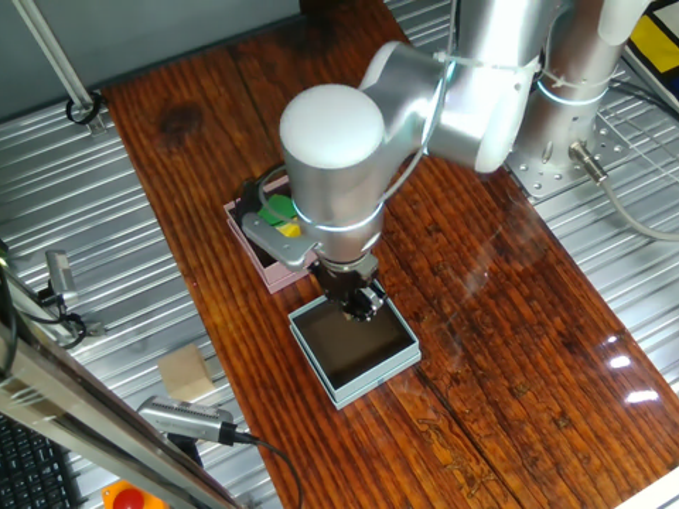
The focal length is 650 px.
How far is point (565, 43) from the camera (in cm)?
99.6
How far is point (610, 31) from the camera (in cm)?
94.0
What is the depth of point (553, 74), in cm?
105.1
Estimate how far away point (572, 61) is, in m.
1.009
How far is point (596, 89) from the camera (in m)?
1.063
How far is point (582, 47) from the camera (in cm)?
98.1
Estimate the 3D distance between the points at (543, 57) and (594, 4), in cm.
16.1
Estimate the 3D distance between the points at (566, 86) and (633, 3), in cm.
18.1
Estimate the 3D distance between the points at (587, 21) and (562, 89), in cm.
14.0
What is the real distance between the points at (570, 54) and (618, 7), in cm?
12.2
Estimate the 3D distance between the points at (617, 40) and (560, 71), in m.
0.098
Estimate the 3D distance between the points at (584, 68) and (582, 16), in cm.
9.4
